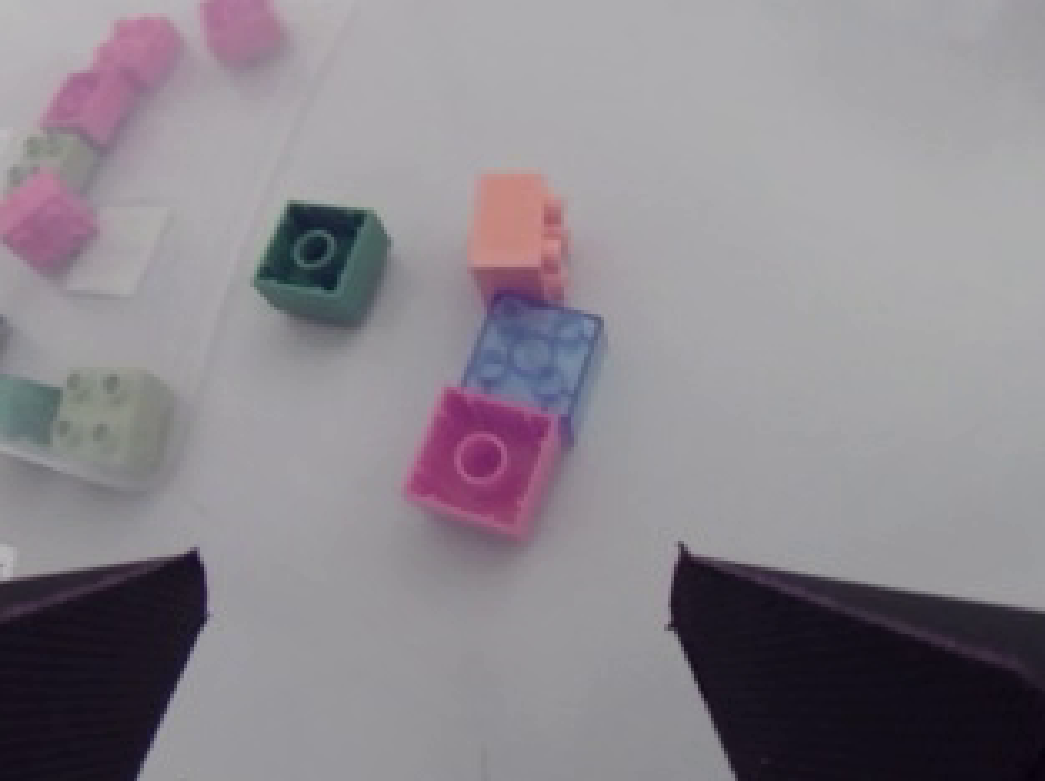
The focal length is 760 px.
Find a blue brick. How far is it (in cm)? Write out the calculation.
Position in the image: (539, 348)
Endpoints: (477, 339), (589, 382)
Span in pixels = sqrt((589 - 477)^2 + (382 - 339)^2) = 120 px
Real span ≈ 3.2 cm
Distance = focal length * real span / span in pixels = 760 * 3.2 / 120 = 20.3 cm
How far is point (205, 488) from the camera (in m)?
0.229
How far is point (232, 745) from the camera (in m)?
0.195
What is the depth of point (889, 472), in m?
0.179
